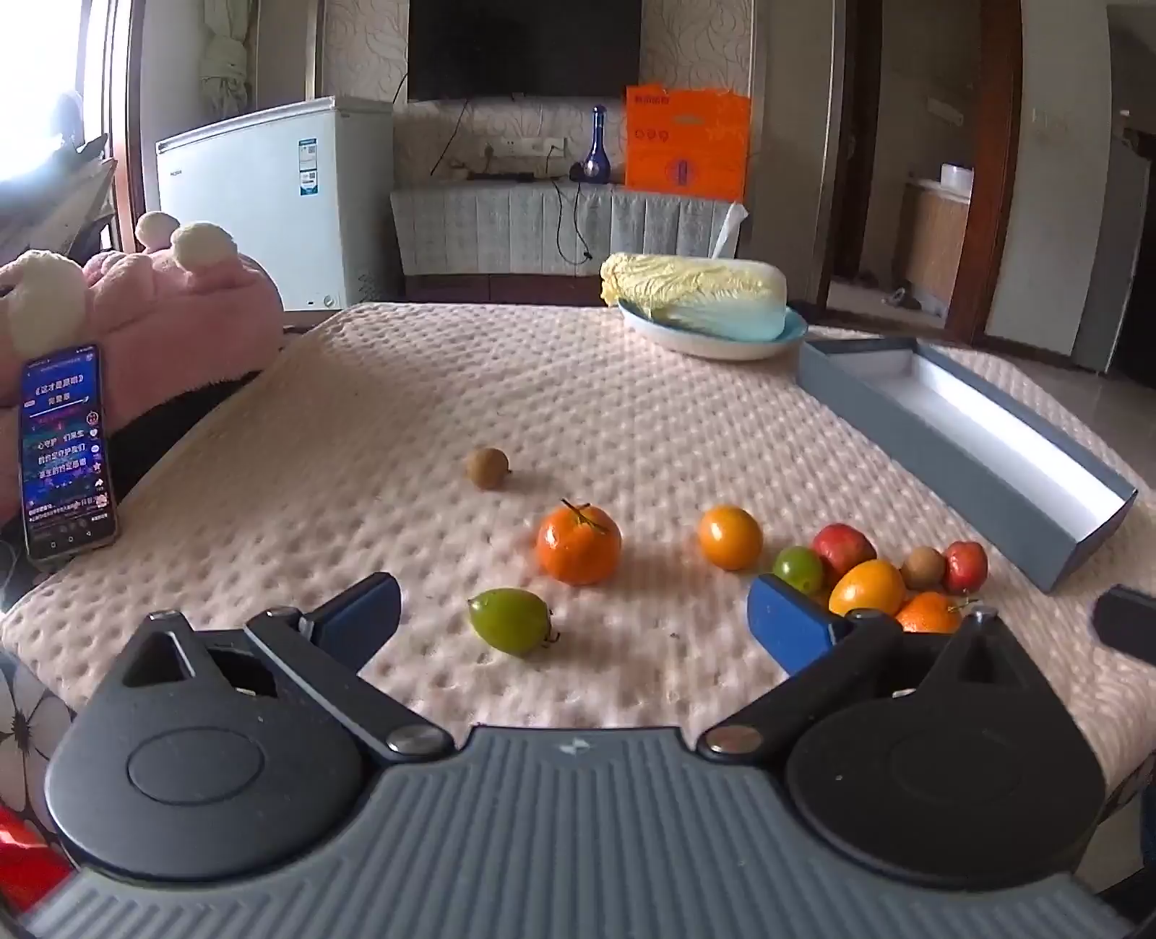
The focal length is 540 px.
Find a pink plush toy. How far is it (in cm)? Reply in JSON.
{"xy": [174, 303], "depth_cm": 33.6}
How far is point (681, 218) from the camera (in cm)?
168.5
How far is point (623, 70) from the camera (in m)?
1.708
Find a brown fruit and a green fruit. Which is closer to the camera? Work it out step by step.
Brown fruit: pixel (488, 468), depth ≈ 31.4 cm
Green fruit: pixel (510, 622), depth ≈ 21.0 cm
Compare the depths: 21.0 < 31.4
Closer to the camera: green fruit
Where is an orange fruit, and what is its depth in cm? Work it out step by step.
Pixel: (730, 537)
Edge pixels: (697, 538), (764, 538)
Apparent span = 764 − 697 = 67 px
Physical span ≈ 3.4 cm
Distance from the camera = focal length × physical span / apparent span = 540 × 3.4 / 67 = 27.4 cm
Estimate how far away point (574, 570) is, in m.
0.247
